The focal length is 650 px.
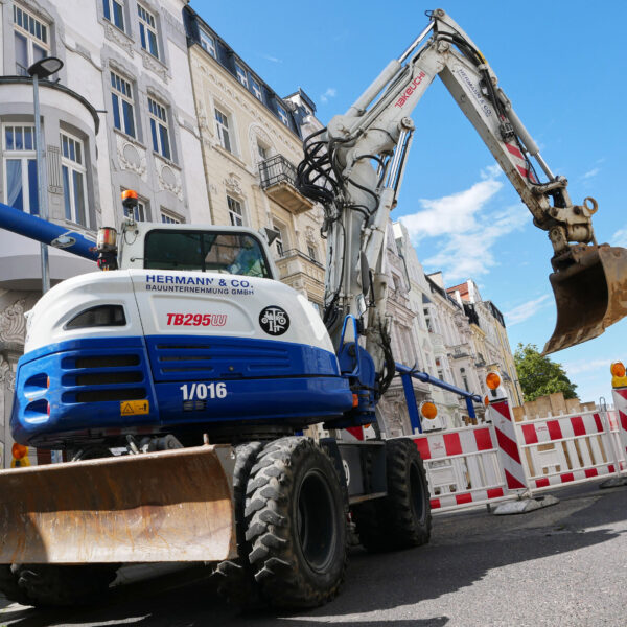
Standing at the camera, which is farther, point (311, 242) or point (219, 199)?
point (311, 242)

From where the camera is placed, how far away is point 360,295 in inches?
287

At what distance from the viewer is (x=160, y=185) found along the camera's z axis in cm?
1708

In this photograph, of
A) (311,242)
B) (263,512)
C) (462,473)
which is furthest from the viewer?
(311,242)

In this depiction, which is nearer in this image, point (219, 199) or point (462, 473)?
point (462, 473)

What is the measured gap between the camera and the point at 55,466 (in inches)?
161

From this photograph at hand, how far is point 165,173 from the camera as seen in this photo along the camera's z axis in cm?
1748

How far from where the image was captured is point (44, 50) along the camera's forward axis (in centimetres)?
1455

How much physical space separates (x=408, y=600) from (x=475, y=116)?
23.6 feet

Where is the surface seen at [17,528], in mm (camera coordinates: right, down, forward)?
(-2004, 1452, 4430)

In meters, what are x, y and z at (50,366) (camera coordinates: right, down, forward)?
(-1.76, 0.35, 4.39)

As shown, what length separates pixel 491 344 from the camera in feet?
221

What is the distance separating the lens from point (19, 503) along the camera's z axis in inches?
174

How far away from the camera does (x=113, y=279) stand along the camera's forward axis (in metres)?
4.55

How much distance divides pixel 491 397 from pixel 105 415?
6.24 metres

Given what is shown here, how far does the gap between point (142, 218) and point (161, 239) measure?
11658 millimetres

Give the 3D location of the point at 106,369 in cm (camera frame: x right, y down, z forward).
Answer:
(-138, 37, 436)

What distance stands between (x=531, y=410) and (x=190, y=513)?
1468 cm

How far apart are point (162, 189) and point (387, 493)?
493 inches

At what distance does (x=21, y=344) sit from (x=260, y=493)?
9.33 m

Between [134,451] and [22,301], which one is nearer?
[134,451]

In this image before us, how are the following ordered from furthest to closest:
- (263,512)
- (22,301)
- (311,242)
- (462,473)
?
(311,242), (22,301), (462,473), (263,512)

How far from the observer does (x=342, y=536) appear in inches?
183
